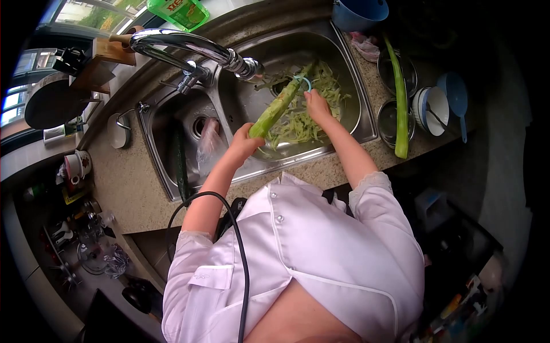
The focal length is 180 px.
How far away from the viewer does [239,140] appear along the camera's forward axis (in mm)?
398

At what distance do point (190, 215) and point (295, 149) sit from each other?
0.480 meters

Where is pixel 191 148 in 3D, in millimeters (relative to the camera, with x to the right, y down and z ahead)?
(-340, -83, 722)

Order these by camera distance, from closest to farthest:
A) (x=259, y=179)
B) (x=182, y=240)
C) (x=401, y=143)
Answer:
(x=182, y=240) → (x=401, y=143) → (x=259, y=179)

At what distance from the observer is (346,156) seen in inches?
15.22

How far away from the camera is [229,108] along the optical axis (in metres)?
0.655

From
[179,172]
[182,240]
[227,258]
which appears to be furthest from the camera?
[179,172]

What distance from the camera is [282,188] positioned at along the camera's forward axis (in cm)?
37.1

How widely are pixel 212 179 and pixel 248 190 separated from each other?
195mm

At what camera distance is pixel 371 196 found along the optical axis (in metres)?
0.276

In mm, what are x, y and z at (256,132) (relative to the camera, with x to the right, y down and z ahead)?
(-31, -87, 434)

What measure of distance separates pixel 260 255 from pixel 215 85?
509mm

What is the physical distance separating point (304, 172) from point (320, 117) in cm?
16.7

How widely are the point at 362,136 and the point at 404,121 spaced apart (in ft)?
0.632

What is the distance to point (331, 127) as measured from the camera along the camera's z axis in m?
0.427

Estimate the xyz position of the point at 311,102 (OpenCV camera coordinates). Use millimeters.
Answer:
(122, -187, 469)

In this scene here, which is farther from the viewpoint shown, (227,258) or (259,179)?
(259,179)

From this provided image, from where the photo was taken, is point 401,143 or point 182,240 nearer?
point 182,240

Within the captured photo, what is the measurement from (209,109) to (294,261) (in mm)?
657

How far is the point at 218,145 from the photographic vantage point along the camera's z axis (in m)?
0.646

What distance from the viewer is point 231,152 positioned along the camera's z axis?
0.383 metres

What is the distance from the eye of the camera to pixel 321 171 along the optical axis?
1.682 feet
